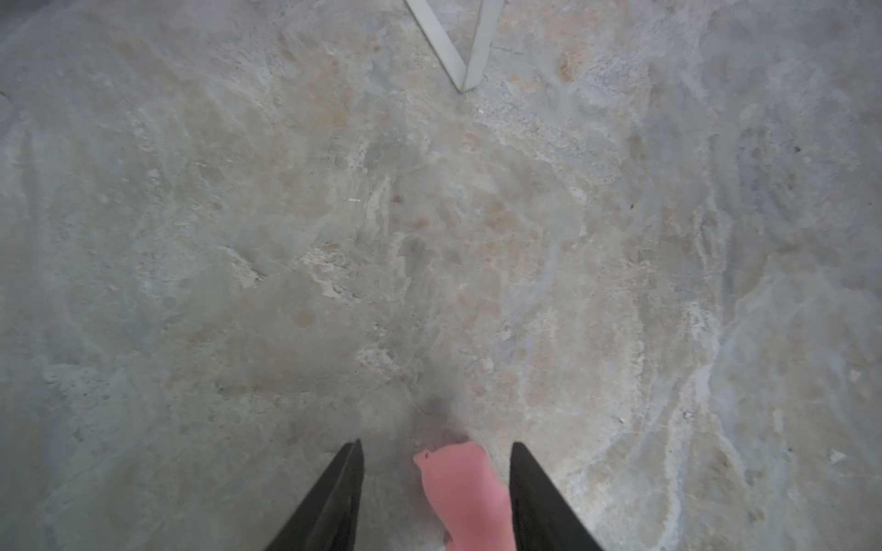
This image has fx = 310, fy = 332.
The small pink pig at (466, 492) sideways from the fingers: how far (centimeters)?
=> 1.2 centimeters right
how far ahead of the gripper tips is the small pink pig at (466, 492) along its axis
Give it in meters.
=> 0.010 meters
